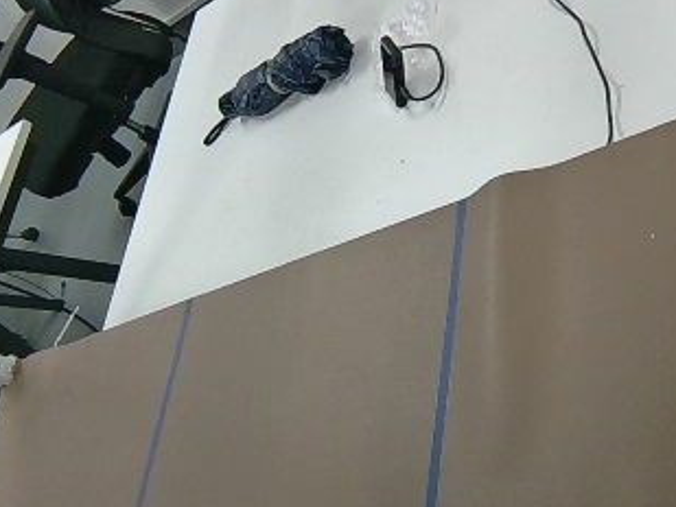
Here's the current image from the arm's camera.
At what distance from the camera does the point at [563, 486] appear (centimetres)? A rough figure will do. Somewhere near 67 cm.
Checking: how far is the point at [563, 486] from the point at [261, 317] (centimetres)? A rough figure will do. Close to 44 cm.
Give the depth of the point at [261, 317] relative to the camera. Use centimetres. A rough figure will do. Around 104 cm.
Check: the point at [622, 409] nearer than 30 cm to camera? No
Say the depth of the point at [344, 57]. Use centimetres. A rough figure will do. About 132 cm from the camera.
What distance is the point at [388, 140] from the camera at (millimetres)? That's 1194 mm.
